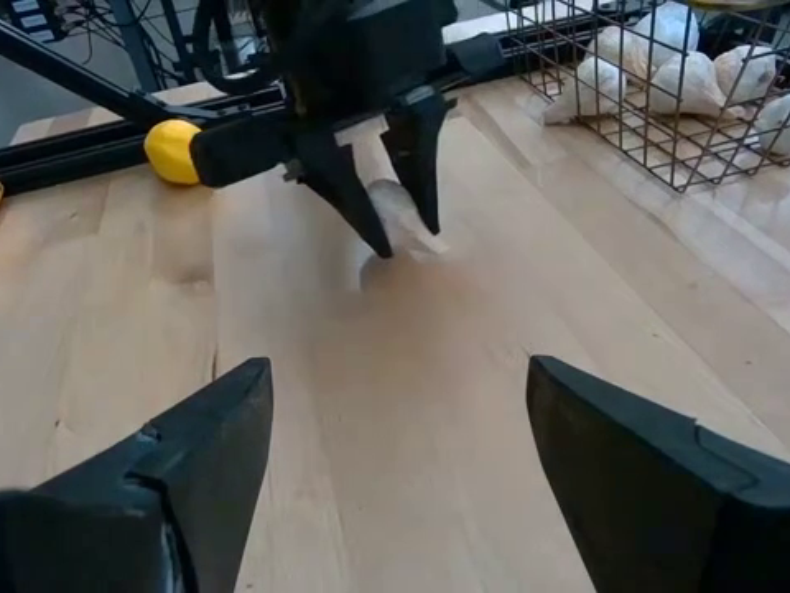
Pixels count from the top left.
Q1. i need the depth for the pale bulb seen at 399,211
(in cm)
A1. 33.3

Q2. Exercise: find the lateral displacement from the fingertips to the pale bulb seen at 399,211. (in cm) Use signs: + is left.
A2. -2.2

